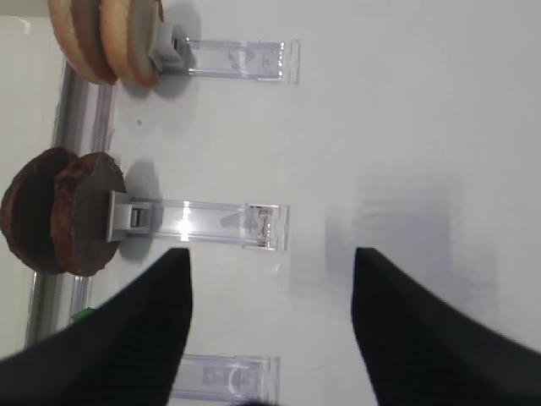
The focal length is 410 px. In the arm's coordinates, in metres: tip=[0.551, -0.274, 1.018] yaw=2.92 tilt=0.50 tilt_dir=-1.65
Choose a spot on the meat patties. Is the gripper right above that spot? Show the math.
Meat patties: at (63, 212)
Where the gripper would land: (290, 251)
Gap right in the image ≈ -0.141 m
Gap up in the image ≈ 0.027 m
Image right, in the arm's axes = (cos(yaw), sin(yaw)) = (cos(2.92), sin(2.92)) = (-0.976, 0.220)
Image up, in the arm's axes = (-sin(yaw), cos(yaw)) = (-0.220, -0.976)
Move = gap right · image right + gap up · image up = -0.141 · (-0.976, 0.220) + 0.027 · (-0.220, -0.976) = (0.132, -0.057) m
New position = tip + move = (0.551, -0.274) + (0.132, -0.057) = (0.683, -0.331) m
Distance to move = √(0.132² + (-0.057)²) = 0.144 m
Lined up (within 0.02 m)? 0.144 ≥ 0.02, so no
